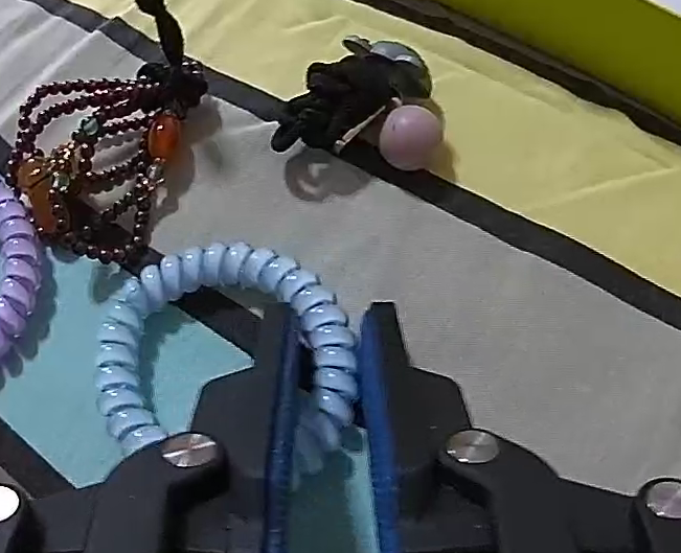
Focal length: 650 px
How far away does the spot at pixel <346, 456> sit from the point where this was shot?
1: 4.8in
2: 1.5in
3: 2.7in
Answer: 1
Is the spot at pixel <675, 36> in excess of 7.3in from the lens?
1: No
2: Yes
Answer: 1
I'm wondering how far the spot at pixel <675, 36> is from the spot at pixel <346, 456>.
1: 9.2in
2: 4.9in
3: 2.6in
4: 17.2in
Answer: 2
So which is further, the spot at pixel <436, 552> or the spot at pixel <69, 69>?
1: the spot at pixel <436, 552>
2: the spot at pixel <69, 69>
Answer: 2
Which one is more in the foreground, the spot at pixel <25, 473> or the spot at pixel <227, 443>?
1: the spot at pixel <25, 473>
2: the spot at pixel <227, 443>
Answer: 2
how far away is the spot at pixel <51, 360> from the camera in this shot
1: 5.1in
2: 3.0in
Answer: 1
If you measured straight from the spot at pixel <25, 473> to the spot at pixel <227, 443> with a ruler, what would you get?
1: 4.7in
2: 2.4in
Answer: 2
